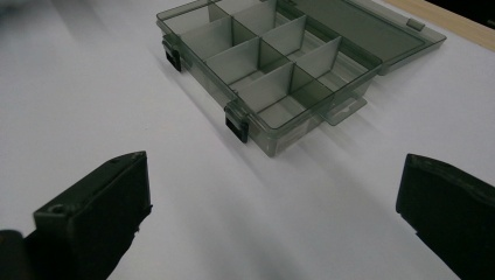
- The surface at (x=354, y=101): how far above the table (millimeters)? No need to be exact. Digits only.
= 35
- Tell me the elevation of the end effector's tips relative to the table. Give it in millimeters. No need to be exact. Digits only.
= 90
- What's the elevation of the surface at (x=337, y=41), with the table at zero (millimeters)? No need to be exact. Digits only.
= 39
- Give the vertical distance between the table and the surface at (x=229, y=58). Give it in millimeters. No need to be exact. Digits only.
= 34
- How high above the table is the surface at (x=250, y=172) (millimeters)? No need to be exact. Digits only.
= 0
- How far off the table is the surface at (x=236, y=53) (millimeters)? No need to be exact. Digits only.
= 36
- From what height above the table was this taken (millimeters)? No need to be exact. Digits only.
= 186
